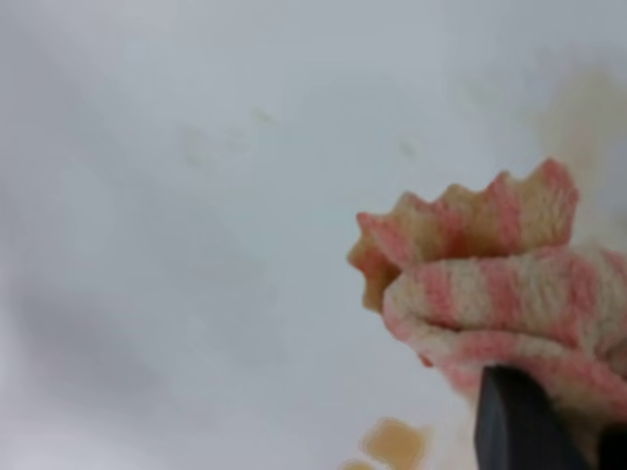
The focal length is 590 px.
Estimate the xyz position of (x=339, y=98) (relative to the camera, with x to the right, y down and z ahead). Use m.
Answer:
(0.015, -0.062, 0.241)

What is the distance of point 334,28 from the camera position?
0.796ft

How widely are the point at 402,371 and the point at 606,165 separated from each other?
0.110m

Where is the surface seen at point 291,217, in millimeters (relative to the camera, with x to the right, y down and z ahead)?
(-5, -14, 243)

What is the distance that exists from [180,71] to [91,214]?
71mm

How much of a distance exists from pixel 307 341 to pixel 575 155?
12.6 cm

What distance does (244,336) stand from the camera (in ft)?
0.803

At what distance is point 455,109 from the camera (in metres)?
0.235

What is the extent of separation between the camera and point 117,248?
25.2cm

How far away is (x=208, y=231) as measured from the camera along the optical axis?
247 mm

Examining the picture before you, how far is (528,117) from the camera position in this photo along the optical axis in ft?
0.758

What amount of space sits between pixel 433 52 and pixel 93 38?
14.4 cm

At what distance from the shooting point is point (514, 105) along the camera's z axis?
0.232 metres

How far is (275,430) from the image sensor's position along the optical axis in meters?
0.242

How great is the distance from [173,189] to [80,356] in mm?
81

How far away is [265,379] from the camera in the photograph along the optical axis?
0.243 metres

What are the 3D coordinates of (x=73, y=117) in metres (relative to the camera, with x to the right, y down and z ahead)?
(-0.098, -0.058, 0.258)

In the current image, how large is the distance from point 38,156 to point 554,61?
0.705ft
